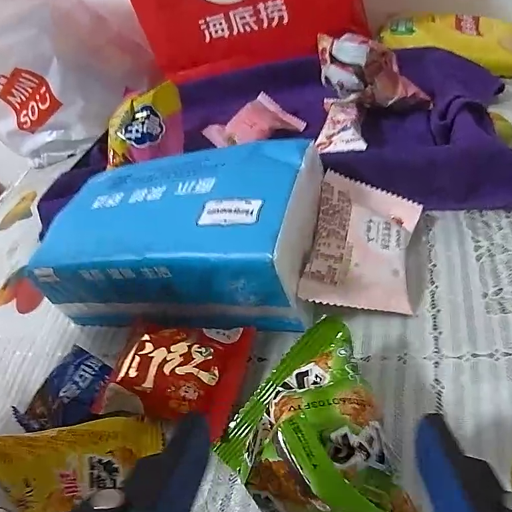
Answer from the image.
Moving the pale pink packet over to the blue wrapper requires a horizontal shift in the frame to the left.
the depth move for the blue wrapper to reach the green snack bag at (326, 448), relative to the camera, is closer
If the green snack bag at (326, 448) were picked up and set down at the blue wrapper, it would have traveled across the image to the left.
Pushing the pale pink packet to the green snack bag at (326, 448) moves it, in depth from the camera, closer
